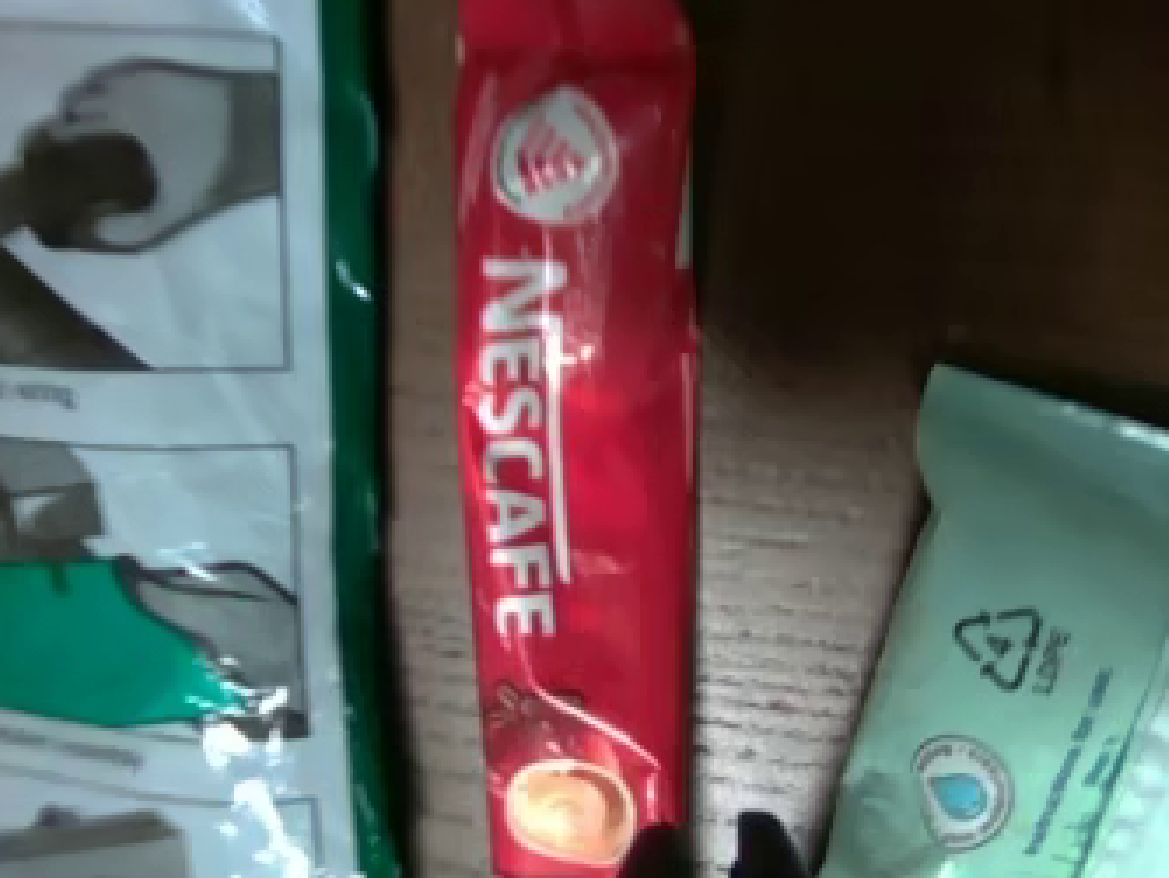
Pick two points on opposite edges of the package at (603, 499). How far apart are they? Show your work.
Physical span: about 2.8 cm
Opposite edges: (468, 502), (692, 498)
Span in pixels = sqrt((692 - 468)^2 + (502 - 498)^2) = 224 px
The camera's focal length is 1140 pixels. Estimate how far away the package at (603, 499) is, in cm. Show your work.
Depth = focal length * physical span / span in pixels = 1140 * 2.8 / 224 = 14.2 cm
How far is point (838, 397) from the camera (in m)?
0.14
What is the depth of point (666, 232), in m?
0.13
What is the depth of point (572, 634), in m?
0.14
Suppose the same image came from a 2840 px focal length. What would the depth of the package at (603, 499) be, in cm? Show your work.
Depth = focal length * physical span / span in pixels = 2840 * 2.8 / 224 = 35.5 cm
